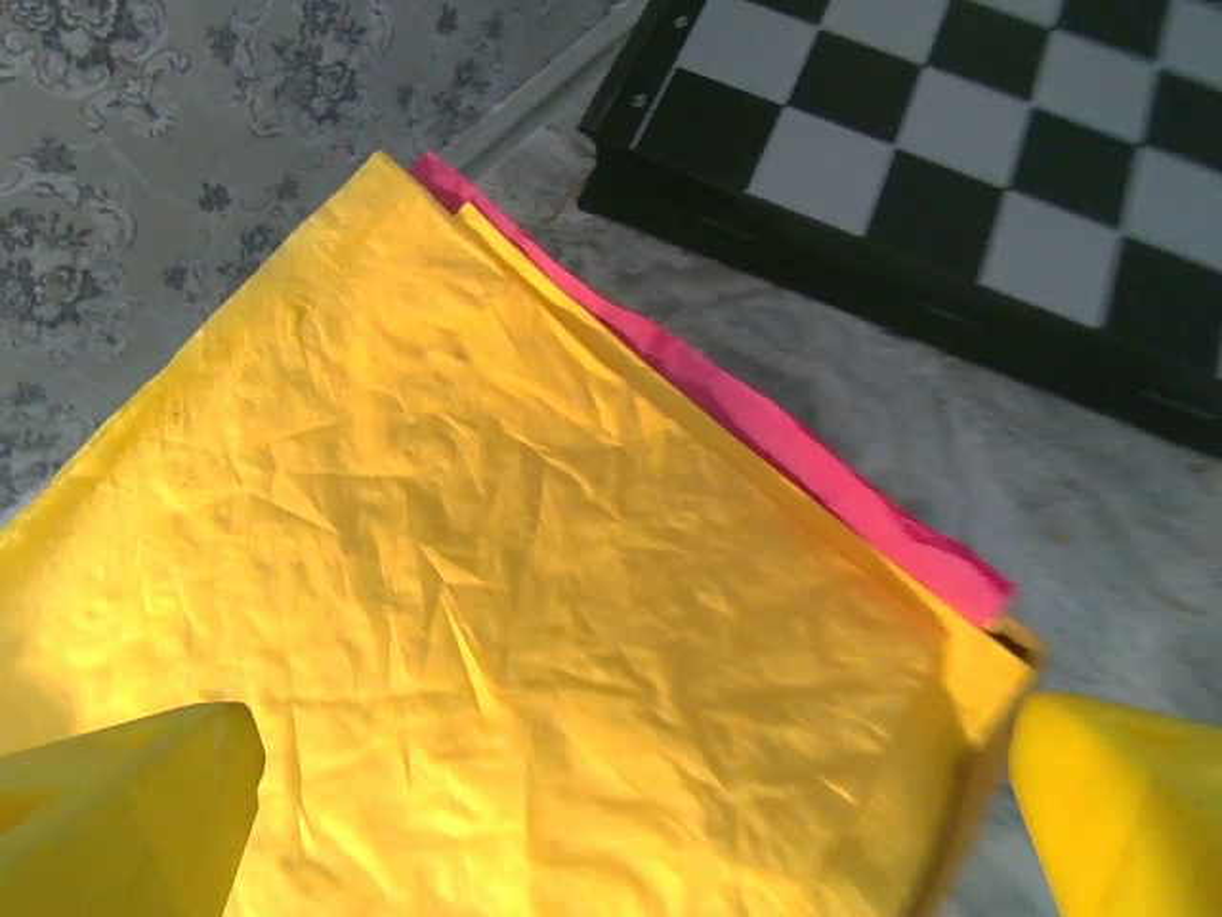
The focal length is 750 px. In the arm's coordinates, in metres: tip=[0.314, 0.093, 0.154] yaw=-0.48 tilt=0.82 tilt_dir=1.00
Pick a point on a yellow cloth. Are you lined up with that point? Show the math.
Yellow cloth: pixel (558, 660)
Where the gripper would land if lowered straight down: (597, 746)
Error right in the picture ≈ -0.009 m
Error up in the picture ≈ 0.020 m
Picture right, in the arm's axes = (cos(yaw), sin(yaw)) = (cos(-0.48), sin(-0.48)) = (0.887, -0.462)
Picture up, in the arm's axes = (-sin(yaw), cos(yaw)) = (0.462, 0.887)
Move = error right × picture right + error up × picture up = -0.009 × (0.887, -0.462) + 0.020 × (0.462, 0.887) = (0.001, 0.022) m
Goal = tip + move = (0.314, 0.093) + (0.001, 0.022) = (0.315, 0.115) m
Distance to move = √(0.001² + 0.022²) = 0.022 m
Lined up (within 0.02 m)? 0.022 ≥ 0.02, so no
